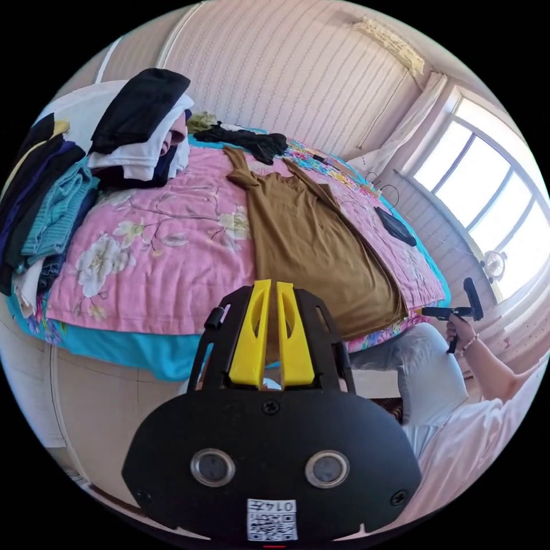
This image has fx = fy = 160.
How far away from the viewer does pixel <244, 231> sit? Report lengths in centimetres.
I'd say 32.5 centimetres.
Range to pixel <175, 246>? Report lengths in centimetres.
I'd say 24.9 centimetres.
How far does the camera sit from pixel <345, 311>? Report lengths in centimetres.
Roughly 31.5 centimetres from the viewpoint.
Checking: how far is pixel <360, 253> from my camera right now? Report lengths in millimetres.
Looks like 444 millimetres.
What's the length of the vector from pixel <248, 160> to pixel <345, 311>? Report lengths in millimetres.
The distance is about 705 millimetres.
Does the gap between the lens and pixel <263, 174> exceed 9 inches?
yes
